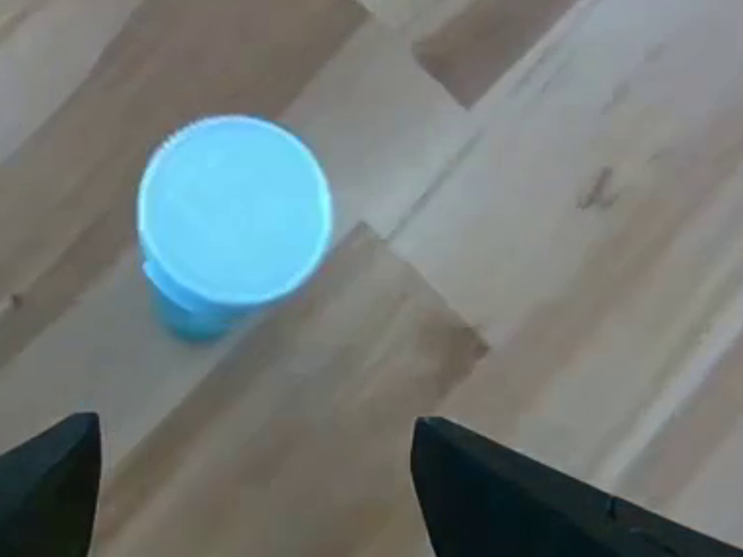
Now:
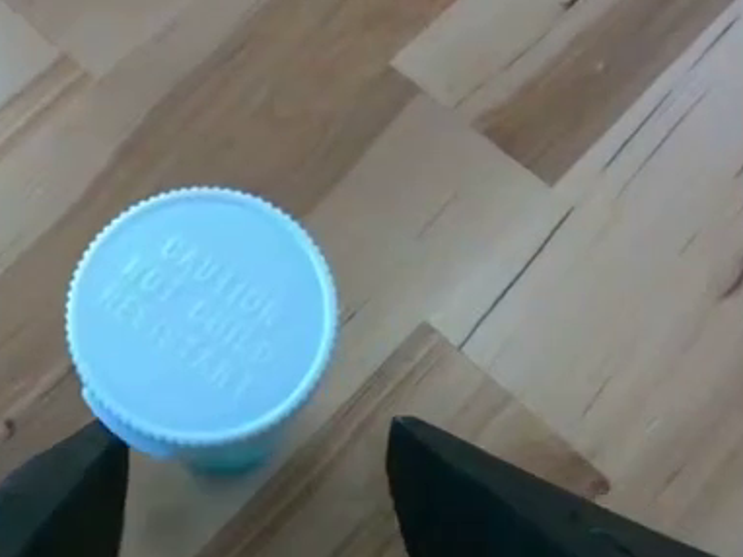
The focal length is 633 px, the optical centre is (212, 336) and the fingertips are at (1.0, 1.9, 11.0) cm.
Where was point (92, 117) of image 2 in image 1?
[80, 15]
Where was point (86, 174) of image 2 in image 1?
[79, 69]
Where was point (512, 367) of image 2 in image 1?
[427, 259]
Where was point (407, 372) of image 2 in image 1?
[344, 260]
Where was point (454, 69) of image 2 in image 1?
out of view
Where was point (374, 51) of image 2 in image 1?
out of view
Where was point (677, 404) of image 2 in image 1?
[543, 290]
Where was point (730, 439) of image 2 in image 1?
[575, 316]
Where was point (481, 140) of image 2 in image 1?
[415, 64]
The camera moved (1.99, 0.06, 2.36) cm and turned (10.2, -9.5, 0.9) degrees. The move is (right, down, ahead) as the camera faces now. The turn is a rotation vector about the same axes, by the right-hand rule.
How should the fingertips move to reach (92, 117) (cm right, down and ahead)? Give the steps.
Same point in image 1: (80, 15)
Lens distortion: small
With the camera's turn undone = (80, 15) rotated by (-10.2, 9.5, -0.9) degrees = (189, 152)
Parallax in x = 189 - 92 = 97 px
Pixels from centre = 189 - 212 = -23 px
Depth = (focal length * move right - pixels from centre * move ahead) / parallax = (633 * 1.99 - (-23) * 2.36) / 97 = (1259.67 - (-54.28)) / 97 = 1313.95 / 97 = 13.5 cm
Right of the camera = (x - centre x) * depth / focal length = (92 - 212) * 13.5 / 633 = -2.6 cm
Down from the camera = (y - centre y) * depth / focal length = (117 - 336) * 13.5 / 633 = -4.7 cm
From the fingertips = (right, down, depth) - fingertips = (-2.6, -4.7, 13.5) - (1.0, 1.9, 11.0) = (-3.6, -6.6, 2.5) cm
Between the fingers? no
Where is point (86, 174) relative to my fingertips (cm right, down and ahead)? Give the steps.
Same point in image 1: (79, 69)
Lens distortion: small
With the camera's turn undone = (79, 69) rotated by (-10.2, 9.5, -0.9) degrees = (187, 199)
Parallax in x = 187 - 86 = 101 px
Pixels from centre = 187 - 212 = -25 px
Depth = (focal length * move right - pixels from centre * move ahead) / parallax = (633 * 1.99 - (-25) * 2.36) / 101 = (1259.67 - (-59)) / 101 = 1318.67 / 101 = 13.1 cm
Right of the camera = (x - centre x) * depth / focal length = (86 - 212) * 13.1 / 633 = -2.6 cm
Down from the camera = (y - centre y) * depth / focal length = (174 - 336) * 13.1 / 633 = -3.4 cm
From the fingertips = (right, down, depth) - fingertips = (-2.6, -3.4, 13.1) - (1.0, 1.9, 11.0) = (-3.6, -5.3, 2.1) cm
Between the fingers? no
